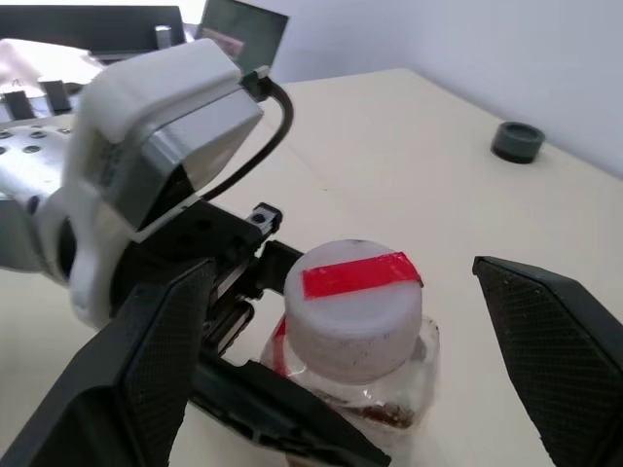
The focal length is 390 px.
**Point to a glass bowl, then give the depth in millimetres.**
not in this picture

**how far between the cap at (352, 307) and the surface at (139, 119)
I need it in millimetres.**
70 mm

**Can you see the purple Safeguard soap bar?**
nope

